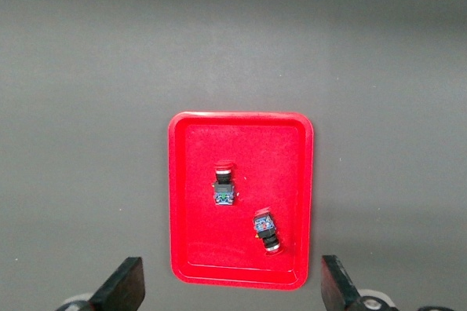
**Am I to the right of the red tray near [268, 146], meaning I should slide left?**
No

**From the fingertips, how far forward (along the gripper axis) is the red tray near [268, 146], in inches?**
16.3

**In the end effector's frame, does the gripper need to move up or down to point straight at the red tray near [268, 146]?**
up

